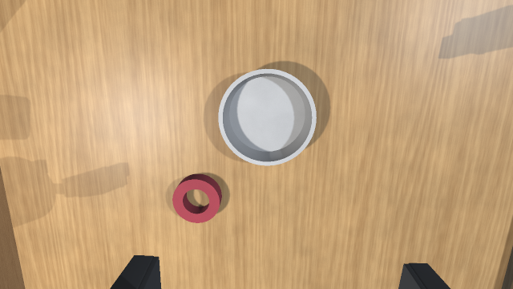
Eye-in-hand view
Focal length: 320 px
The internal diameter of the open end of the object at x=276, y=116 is 9.5 cm.
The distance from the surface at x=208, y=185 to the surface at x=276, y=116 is 11.3 cm.
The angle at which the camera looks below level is 75 degrees.
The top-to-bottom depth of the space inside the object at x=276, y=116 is 2.5 cm.
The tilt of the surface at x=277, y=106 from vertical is 90 degrees.
